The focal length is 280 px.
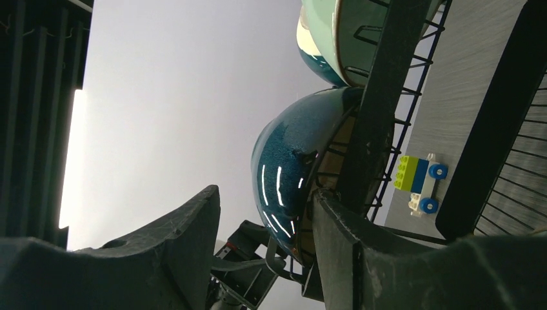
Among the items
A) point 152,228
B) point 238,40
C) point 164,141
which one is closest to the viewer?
point 152,228

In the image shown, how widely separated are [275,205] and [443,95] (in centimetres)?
56.3

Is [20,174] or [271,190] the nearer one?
[271,190]

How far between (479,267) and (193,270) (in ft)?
0.274

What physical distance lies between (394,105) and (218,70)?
0.708 meters

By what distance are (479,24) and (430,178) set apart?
0.951ft

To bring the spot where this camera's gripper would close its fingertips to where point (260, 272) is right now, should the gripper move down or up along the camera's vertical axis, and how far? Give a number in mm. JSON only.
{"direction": "down", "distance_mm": 141}

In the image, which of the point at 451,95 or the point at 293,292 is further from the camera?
the point at 293,292

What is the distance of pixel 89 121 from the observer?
0.828m

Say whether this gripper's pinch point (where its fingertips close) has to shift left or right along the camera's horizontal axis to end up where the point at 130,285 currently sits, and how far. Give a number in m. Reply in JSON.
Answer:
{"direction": "left", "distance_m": 0.024}

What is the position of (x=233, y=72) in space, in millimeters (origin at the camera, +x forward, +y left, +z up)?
(776, 101, 241)

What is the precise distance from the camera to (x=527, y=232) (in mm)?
309

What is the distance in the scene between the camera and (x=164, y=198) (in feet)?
2.784

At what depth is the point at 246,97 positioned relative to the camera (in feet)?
2.576

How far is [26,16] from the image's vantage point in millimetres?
1590

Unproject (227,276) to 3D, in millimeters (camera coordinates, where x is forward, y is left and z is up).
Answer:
(402, 62, -170)

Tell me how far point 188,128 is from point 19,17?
1536 mm

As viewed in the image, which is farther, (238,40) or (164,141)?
(164,141)

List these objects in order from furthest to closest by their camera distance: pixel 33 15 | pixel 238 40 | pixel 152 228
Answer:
pixel 33 15
pixel 238 40
pixel 152 228

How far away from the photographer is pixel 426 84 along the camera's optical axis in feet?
2.148

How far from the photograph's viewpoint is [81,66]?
2056mm

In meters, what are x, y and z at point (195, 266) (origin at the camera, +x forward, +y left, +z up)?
(0.097, 0.026, -0.038)

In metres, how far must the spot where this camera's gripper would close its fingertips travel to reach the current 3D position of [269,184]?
0.007

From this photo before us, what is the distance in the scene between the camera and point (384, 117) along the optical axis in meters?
0.140

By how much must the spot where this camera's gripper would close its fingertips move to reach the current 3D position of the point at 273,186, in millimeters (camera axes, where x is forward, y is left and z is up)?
(3, -5, 3)

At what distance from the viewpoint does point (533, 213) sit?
12.08 inches

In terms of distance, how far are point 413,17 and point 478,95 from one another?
424mm
